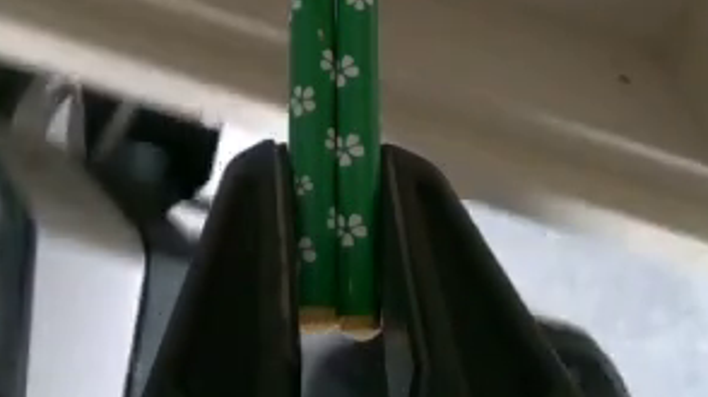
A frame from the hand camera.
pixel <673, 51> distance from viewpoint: 45.7 centimeters
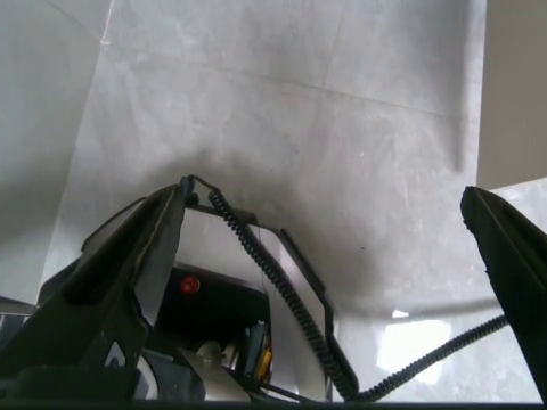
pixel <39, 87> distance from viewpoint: 79.6 centimeters
